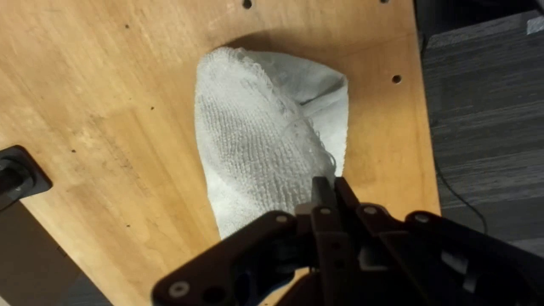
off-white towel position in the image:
251,136
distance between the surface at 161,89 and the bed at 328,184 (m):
no bed in this image
